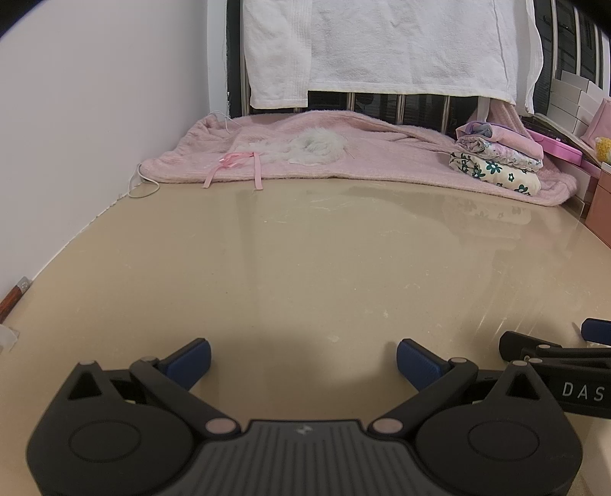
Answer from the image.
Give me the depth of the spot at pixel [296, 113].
The estimated depth of the spot at pixel [296, 113] from the camera is 58.9cm.
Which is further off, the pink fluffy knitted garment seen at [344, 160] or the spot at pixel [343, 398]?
Ranking the pink fluffy knitted garment seen at [344, 160] and the spot at pixel [343, 398] by depth, the farther comes out as the pink fluffy knitted garment seen at [344, 160].
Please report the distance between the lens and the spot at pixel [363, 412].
Measured from the camera, the spot at pixel [363, 412] is 13.7cm away.
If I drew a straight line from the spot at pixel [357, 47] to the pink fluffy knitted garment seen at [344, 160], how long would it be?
The actual distance between the spot at pixel [357, 47] and the pink fluffy knitted garment seen at [344, 160] is close to 33.6cm.
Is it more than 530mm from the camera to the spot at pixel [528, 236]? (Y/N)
N
